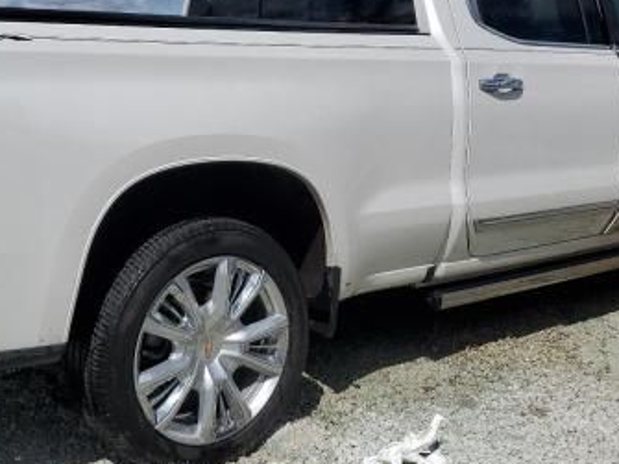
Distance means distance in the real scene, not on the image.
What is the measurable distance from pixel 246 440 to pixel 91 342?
72 centimetres

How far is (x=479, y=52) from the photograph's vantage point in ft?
12.9

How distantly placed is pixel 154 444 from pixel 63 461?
0.45m

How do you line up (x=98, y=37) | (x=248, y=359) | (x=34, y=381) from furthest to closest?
(x=34, y=381)
(x=248, y=359)
(x=98, y=37)

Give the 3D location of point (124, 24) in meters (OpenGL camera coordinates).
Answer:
(-0.56, 0.63, -2.95)

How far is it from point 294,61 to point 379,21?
0.90 meters

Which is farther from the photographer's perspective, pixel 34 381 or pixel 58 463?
pixel 34 381

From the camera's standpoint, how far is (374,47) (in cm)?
356

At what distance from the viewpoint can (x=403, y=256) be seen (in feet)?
12.6

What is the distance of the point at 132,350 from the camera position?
10.0 feet

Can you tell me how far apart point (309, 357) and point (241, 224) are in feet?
4.40

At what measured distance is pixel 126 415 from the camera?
3087 mm

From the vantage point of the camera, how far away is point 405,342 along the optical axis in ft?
15.5

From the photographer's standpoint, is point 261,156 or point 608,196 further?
point 608,196

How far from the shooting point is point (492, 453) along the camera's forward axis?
357 cm

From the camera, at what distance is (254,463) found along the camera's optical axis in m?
3.46

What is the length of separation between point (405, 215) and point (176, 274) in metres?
1.01

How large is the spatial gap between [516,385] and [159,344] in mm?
1679

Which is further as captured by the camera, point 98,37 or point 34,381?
point 34,381

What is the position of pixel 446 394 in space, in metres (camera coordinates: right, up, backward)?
(0.56, -0.67, -4.11)

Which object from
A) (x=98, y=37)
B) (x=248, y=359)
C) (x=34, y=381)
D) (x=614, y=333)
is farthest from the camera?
(x=614, y=333)

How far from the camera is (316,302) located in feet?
12.1

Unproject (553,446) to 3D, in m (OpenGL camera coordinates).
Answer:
(0.88, -0.78, -3.64)
